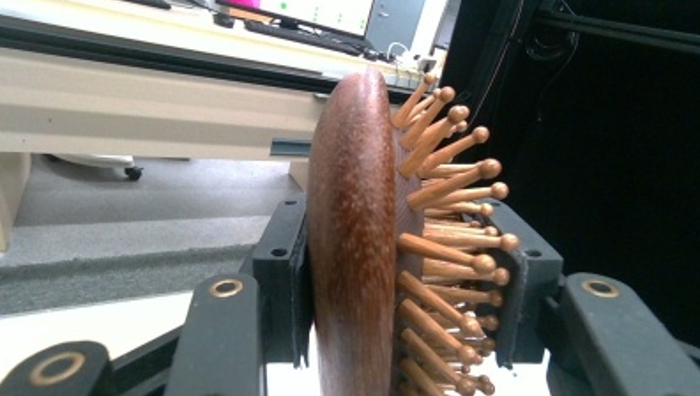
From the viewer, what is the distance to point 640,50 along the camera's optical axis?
102.0cm

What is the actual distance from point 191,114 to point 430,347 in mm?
1281

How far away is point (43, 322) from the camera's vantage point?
0.31m

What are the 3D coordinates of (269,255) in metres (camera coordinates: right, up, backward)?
(-0.016, -0.012, -0.078)

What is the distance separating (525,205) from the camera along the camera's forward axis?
4.526 feet

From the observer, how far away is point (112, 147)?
3.819 ft

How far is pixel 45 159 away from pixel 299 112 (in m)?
1.14

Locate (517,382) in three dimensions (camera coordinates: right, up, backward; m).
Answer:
(0.158, -0.175, -0.359)

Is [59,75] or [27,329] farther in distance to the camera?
[59,75]

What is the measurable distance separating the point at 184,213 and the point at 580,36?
1526 mm

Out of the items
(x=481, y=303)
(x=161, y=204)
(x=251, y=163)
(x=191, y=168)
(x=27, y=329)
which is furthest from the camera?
(x=251, y=163)

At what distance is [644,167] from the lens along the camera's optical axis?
1035mm

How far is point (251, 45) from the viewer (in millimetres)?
1161

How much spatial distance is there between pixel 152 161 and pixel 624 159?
1.88m

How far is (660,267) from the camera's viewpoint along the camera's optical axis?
1.02 metres

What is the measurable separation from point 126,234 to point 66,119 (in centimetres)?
43.7

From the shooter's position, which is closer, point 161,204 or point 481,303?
point 481,303

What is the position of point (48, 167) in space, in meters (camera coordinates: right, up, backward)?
(-1.240, 0.127, -1.567)

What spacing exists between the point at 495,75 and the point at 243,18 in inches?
36.10

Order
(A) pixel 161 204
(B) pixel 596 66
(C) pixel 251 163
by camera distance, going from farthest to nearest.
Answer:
(C) pixel 251 163
(A) pixel 161 204
(B) pixel 596 66

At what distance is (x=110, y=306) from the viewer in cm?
34.4

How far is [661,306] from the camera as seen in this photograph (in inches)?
40.08
